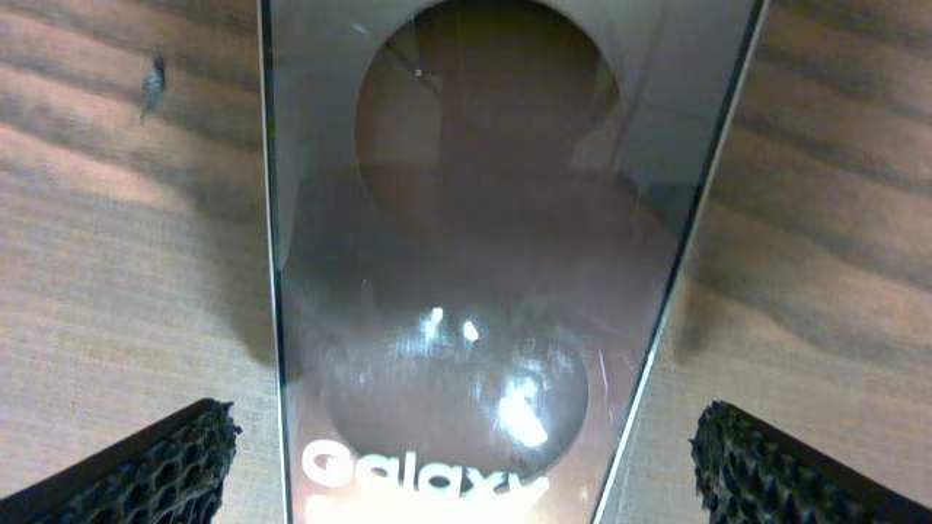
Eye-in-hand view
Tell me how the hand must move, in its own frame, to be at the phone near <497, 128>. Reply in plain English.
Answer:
0.6 centimetres right, 5.6 centimetres up and 1.8 centimetres forward, relative to the hand.
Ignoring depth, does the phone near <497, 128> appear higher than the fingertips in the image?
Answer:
Yes.
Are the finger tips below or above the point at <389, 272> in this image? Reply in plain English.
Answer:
In the image, the finger tips are below the point at <389, 272>.
